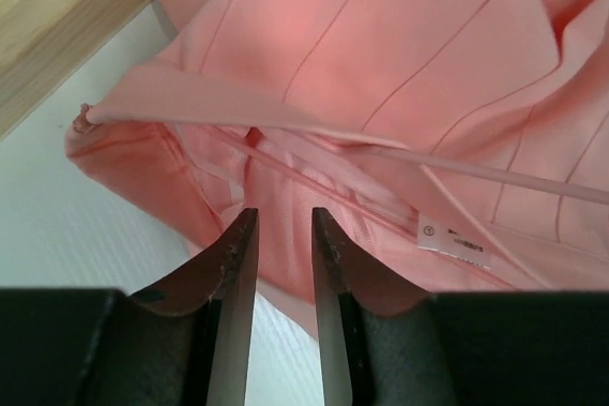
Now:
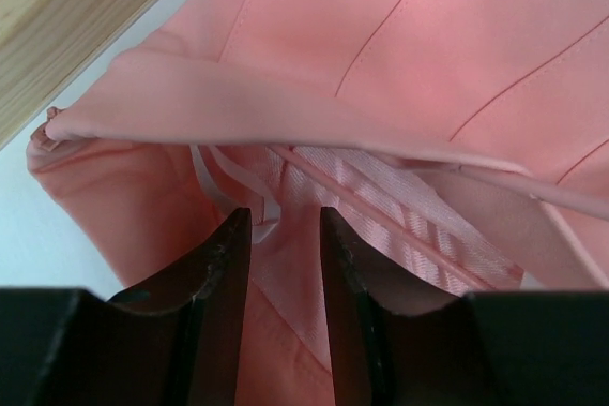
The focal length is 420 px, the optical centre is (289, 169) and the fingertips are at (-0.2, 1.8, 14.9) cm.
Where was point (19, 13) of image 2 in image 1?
[23, 44]
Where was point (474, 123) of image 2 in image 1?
[376, 117]
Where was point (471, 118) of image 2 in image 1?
[374, 114]
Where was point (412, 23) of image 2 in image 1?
[330, 52]
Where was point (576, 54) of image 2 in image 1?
[432, 66]
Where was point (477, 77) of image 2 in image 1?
[375, 86]
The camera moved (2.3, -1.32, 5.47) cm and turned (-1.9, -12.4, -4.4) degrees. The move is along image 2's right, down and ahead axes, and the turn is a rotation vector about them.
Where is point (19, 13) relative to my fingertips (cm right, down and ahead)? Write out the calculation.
Match in image 1: (23, 44)
Lens distortion: small
Corrected for the turn = (23, 44) rotated by (1.9, 12.4, 4.4) degrees = (144, 27)
Disparity in x = 144 - 19 = 125 px
Pixels from centre = 144 - 289 = -145 px
Depth = (focal length * move right - pixels from centre * move ahead) / disparity = (420 * 2.3 - (-145) * 5.47) / 125 = (966 - (-793.15)) / 125 = 1759.15 / 125 = 14.1 cm
Right of the camera = (x - centre x) * depth / focal length = (19 - 289) * 14.1 / 420 = -9.1 cm
Down from the camera = (y - centre y) * depth / focal length = (13 - 169) * 14.1 / 420 = -5.2 cm
Offset = (right, down, depth) - fingertips = (-9.1, -5.2, 14.1) - (-0.2, 1.8, 14.9) = (-8.9, -7.0, -0.8) cm
Between the fingers? no
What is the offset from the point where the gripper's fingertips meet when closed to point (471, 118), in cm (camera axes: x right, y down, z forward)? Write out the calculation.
Match in image 1: (374, 114)
Lens distortion: too large to triangulate
Estimated depth ~ 14.1 cm
Right of the camera = (x - centre x) * depth / focal length = (471 - 289) * 14.1 / 420 = 6.1 cm
Down from the camera = (y - centre y) * depth / focal length = (118 - 169) * 14.1 / 420 = -1.7 cm
Offset = (right, down, depth) - fingertips = (6.1, -1.7, 14.1) - (-0.2, 1.8, 14.9) = (6.3, -3.5, -0.8) cm
Between the fingers? no
